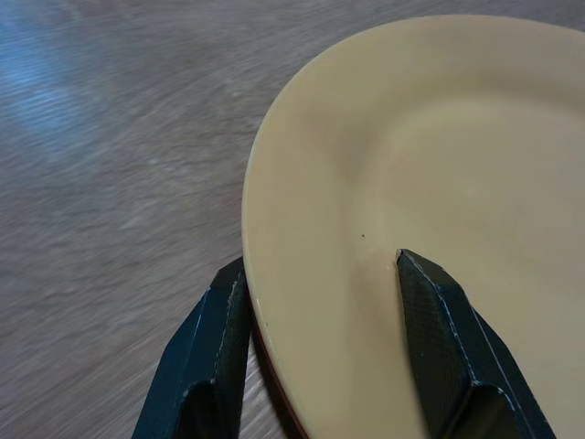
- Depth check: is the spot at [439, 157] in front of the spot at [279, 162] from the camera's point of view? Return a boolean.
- false
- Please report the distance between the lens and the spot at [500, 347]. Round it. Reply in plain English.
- From the viewpoint of this photo, the spot at [500, 347] is 7 cm away.
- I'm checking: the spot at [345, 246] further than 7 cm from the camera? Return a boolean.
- true
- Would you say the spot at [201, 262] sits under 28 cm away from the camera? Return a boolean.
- true
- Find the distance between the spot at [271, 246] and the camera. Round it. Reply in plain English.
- The camera depth at the spot at [271, 246] is 9 cm.
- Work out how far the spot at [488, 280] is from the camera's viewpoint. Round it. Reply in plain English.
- The distance between the lens and the spot at [488, 280] is 11 cm.
